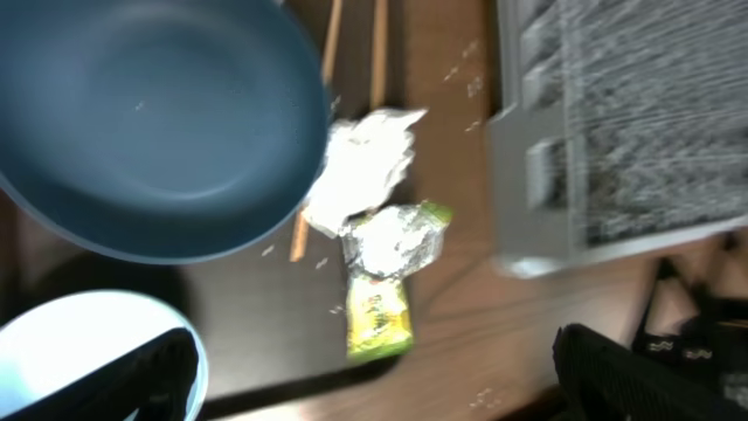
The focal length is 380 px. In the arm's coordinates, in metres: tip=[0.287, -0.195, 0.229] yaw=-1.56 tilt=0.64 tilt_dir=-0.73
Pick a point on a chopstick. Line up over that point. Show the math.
Chopstick: at (333, 28)
Going straight down, the gripper lands at: (242, 253)
Offset right in the image: about 0.071 m
Offset up in the image: about 0.192 m
Image right, in the arm's axes = (cos(yaw), sin(yaw)) = (cos(-1.56), sin(-1.56)) = (0.011, -1.000)
Image up, in the arm's axes = (-sin(yaw), cos(yaw)) = (1.000, 0.011)
Move = offset right * image right + offset up * image up = 0.071 * (0.011, -1.000) + 0.192 * (1.000, 0.011) = (0.193, -0.069) m
Goal = tip + move = (0.287, -0.195) + (0.193, -0.069) = (0.480, -0.264) m
Length of the move = sqrt(0.193^2 + (-0.069)^2) = 0.205 m
Already lined up (within 0.02 m)? 0.205 >= 0.02, so no
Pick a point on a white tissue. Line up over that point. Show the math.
White tissue: at (369, 146)
Going straight down, the gripper lands at: (242, 253)
Offset right in the image: about 0.098 m
Offset up in the image: about 0.089 m
Image right, in the arm's axes = (cos(yaw), sin(yaw)) = (cos(-1.56), sin(-1.56)) = (0.011, -1.000)
Image up, in the arm's axes = (-sin(yaw), cos(yaw)) = (1.000, 0.011)
Move = offset right * image right + offset up * image up = 0.098 * (0.011, -1.000) + 0.089 * (1.000, 0.011) = (0.090, -0.097) m
Goal = tip + move = (0.287, -0.195) + (0.090, -0.097) = (0.377, -0.292) m
Length of the move = sqrt(0.090^2 + (-0.097)^2) = 0.132 m
Already lined up (within 0.02 m)? 0.132 >= 0.02, so no
